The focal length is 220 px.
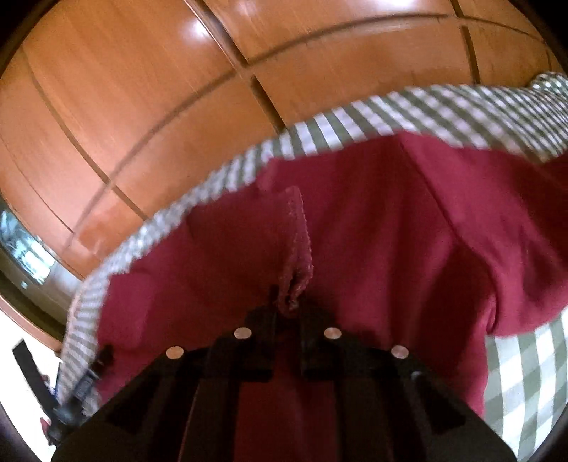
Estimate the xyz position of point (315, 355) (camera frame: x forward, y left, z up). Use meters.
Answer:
(0.072, -0.012, -0.043)

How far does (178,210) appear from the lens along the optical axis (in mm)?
326

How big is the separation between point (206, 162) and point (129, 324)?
27.6 centimetres

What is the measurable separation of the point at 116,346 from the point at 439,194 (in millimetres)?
347

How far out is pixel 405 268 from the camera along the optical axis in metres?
0.10

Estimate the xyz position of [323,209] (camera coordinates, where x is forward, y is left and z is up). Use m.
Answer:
(0.141, -0.027, 0.019)

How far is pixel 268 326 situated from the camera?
8.4cm

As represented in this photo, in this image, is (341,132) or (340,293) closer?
(340,293)

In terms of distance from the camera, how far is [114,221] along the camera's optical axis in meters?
0.44

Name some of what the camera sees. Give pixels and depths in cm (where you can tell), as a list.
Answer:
- checked sheet [515, 373]
- garment [373, 231]: 11.3 cm

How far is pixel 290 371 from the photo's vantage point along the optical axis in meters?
0.10

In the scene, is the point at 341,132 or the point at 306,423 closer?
the point at 306,423

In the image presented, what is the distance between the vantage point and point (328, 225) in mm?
132

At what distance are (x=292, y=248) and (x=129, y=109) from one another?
1.181 feet

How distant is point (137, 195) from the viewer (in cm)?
38.8

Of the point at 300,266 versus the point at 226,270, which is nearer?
the point at 300,266

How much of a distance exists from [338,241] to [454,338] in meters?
0.08

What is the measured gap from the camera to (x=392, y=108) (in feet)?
0.63
